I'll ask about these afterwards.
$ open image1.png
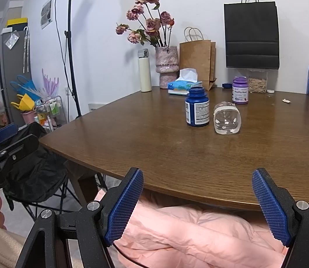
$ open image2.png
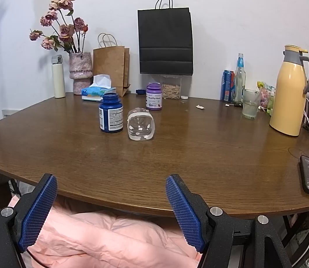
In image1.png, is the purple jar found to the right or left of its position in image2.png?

right

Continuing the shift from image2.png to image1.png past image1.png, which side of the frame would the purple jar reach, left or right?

right

